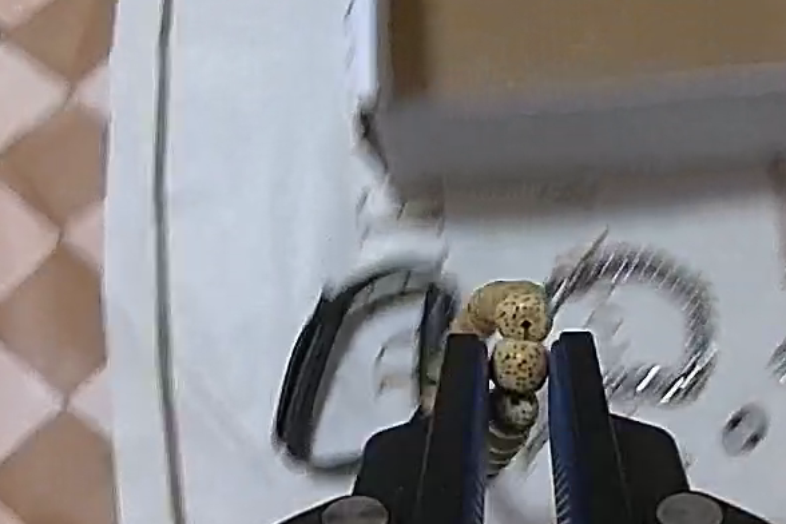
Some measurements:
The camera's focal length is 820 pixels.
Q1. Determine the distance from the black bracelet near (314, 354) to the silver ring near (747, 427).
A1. 146 mm

